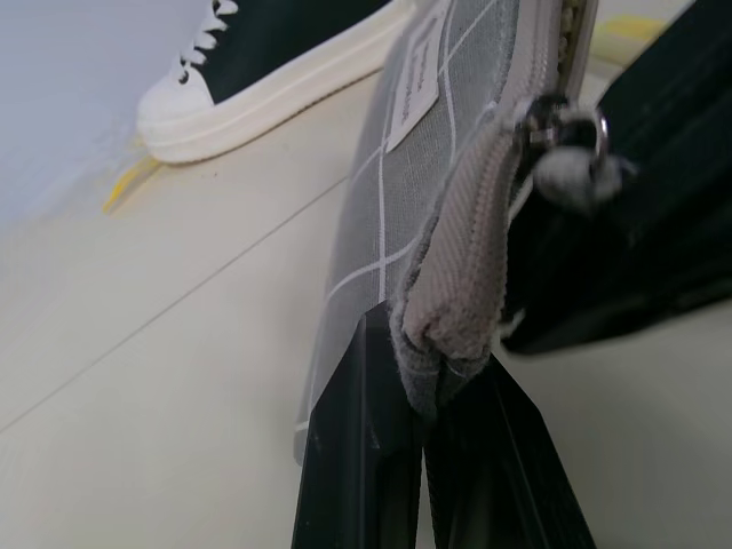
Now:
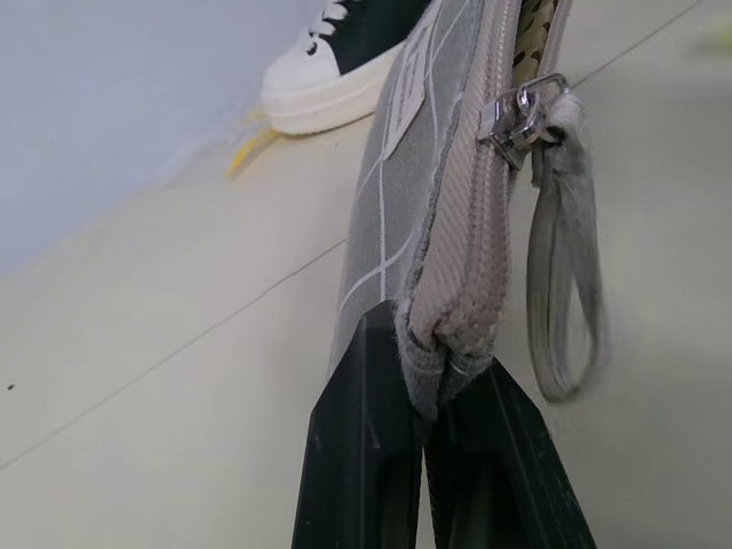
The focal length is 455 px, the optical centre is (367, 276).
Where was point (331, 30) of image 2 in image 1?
[202, 59]
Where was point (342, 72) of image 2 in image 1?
[216, 102]
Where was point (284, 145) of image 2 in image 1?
[166, 174]
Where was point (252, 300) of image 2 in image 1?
[118, 348]
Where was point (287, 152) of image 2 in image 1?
[168, 182]
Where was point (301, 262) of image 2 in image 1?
[169, 305]
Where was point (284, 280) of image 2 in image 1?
[151, 326]
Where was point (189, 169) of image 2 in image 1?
[68, 200]
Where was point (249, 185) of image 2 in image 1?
[128, 219]
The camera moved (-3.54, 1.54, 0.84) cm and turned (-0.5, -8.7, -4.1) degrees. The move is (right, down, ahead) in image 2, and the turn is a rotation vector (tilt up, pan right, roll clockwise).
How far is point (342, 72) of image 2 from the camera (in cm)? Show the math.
Same point in image 1: (216, 102)
Lens distortion: small
With the camera's turn undone = (216, 102) rotated by (0.5, 8.7, 4.1) degrees = (301, 96)
Shift in x = 301 − 342 = -41 px
Pixels from centre = 301 − 367 = -66 px
Depth = (focal length × move right − pixels from centre × move ahead) ÷ shift = (455 × (-3.54) − (-66) × 0.84) ÷ (-41) = (-1610.7 − (-55.44)) ÷ (-41) = -1555.26 ÷ (-41) = 37.9 cm
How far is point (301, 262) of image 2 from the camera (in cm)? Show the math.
Same point in image 1: (169, 305)
Lens distortion: small
With the camera's turn undone = (169, 305) rotated by (0.5, 8.7, 4.1) degrees = (245, 289)
Shift in x = 245 − 301 = -56 px
Pixels from centre = 245 − 367 = -122 px
Depth = (focal length × move right − pixels from centre × move ahead) ÷ shift = (455 × (-3.54) − (-122) × 0.84) ÷ (-56) = (-1610.7 − (-102.48)) ÷ (-56) = -1508.22 ÷ (-56) = 26.9 cm
